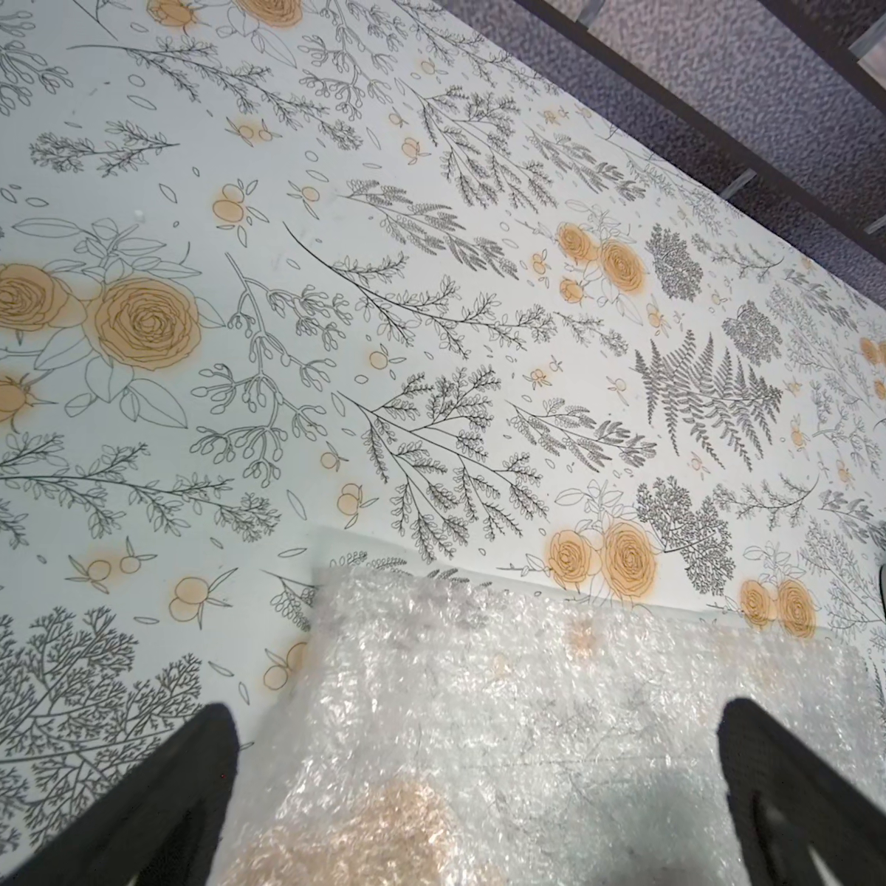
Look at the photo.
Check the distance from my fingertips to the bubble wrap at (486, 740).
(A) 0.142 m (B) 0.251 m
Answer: (A)
